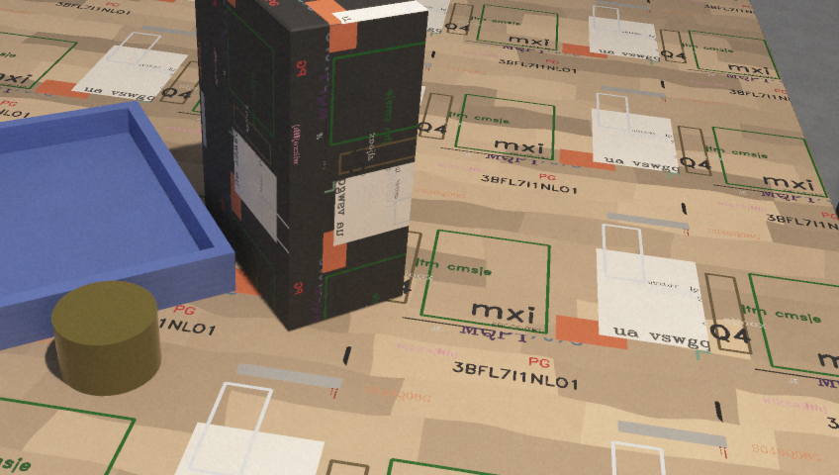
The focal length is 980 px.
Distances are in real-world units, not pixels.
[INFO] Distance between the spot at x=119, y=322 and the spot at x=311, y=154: 0.096 m
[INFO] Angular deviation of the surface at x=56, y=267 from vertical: 90°
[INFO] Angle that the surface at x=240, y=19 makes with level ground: 90°
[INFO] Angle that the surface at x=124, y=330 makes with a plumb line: 90°
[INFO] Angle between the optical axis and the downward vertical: 55°
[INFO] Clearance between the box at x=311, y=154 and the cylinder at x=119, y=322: 0.051 m
